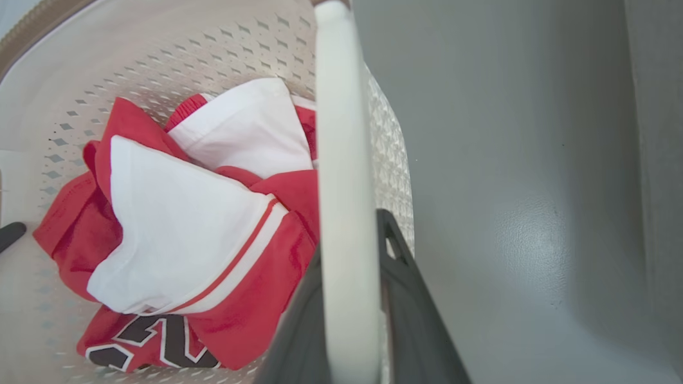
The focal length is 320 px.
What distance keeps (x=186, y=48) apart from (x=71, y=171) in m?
0.154

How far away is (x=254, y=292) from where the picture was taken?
0.197 metres

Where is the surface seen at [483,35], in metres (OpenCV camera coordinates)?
(0.093, -0.103, 0.202)

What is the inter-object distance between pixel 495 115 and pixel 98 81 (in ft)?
0.866

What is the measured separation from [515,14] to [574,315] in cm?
19.2

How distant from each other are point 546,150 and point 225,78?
20.6 cm

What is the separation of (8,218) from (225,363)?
0.188 meters

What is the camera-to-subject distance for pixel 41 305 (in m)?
0.221

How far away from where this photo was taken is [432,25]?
21.6cm

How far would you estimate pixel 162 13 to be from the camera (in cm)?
15.7

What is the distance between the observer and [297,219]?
0.191m

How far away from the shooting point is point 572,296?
187mm

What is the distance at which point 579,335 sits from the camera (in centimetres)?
18.6

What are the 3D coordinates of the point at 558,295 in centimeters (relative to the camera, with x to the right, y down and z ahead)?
(13.3, 6.4, 18.7)

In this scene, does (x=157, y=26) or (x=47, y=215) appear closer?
(x=157, y=26)

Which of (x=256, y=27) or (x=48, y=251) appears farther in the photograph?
(x=48, y=251)

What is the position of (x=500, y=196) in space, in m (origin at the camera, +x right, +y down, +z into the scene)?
(0.100, 0.003, 0.195)

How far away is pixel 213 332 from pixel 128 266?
73 mm

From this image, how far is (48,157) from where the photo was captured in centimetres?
23.8

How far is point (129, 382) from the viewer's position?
19.9cm
